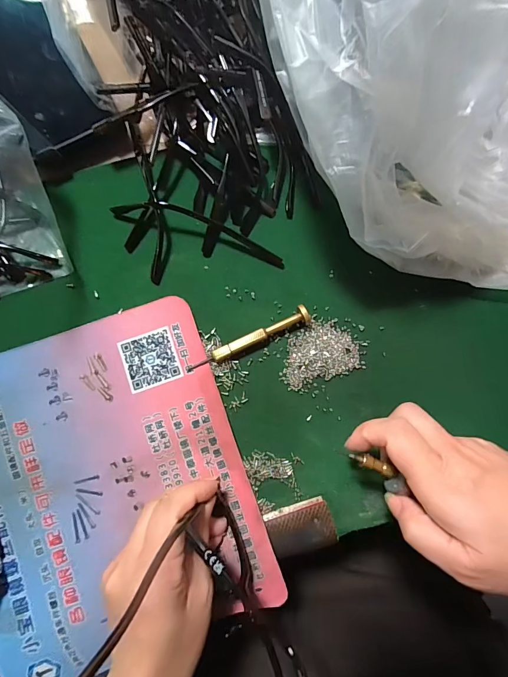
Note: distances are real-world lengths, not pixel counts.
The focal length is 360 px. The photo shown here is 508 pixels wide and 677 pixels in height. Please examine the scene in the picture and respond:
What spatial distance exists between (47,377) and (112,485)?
0.091 m

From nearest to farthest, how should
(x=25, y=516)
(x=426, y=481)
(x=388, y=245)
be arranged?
(x=426, y=481)
(x=388, y=245)
(x=25, y=516)

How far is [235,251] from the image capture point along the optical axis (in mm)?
280

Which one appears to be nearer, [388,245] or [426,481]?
[426,481]

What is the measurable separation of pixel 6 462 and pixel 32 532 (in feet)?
0.171

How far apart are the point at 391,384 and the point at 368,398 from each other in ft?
0.068

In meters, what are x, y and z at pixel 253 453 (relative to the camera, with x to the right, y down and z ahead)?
(0.000, 0.083, 0.265)

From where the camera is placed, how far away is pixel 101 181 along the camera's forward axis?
281 millimetres

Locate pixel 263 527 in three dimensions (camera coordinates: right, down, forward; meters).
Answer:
(0.007, 0.131, 0.254)

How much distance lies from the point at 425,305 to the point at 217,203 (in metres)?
0.175

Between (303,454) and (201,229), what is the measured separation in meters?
0.186

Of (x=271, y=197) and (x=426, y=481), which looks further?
(x=271, y=197)

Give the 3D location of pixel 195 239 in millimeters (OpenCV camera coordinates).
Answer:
(-45, -76, 280)

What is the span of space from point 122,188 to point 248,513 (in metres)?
0.259

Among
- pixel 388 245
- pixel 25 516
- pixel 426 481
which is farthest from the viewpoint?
pixel 25 516

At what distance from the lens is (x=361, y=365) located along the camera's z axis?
0.273m

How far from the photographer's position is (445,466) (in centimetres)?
19.2

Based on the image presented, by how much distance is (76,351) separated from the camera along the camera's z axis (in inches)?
10.54

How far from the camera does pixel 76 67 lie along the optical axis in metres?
0.238

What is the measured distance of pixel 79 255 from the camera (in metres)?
0.277

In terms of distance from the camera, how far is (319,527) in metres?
0.259

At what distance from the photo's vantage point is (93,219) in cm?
28.0
